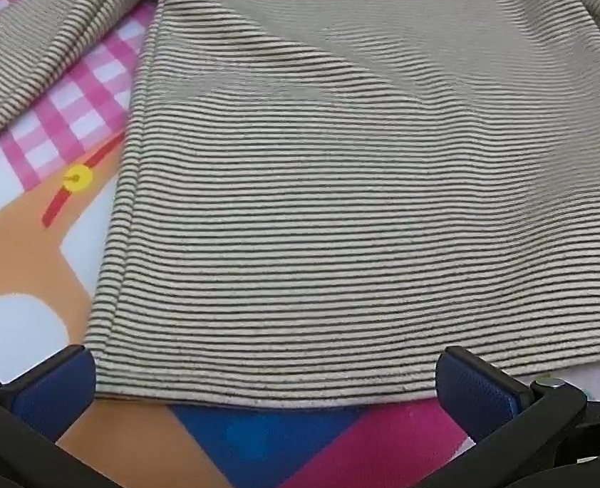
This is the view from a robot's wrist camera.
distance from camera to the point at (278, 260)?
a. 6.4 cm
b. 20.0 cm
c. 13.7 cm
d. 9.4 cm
b. 20.0 cm

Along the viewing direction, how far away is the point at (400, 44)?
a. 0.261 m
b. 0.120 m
a. 0.261 m

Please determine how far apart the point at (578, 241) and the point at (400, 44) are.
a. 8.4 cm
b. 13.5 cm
b. 13.5 cm

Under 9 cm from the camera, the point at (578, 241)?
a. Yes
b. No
b. No

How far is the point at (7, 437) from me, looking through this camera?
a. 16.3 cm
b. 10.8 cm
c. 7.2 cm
c. 7.2 cm

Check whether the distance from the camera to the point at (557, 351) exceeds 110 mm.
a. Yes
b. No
a. Yes

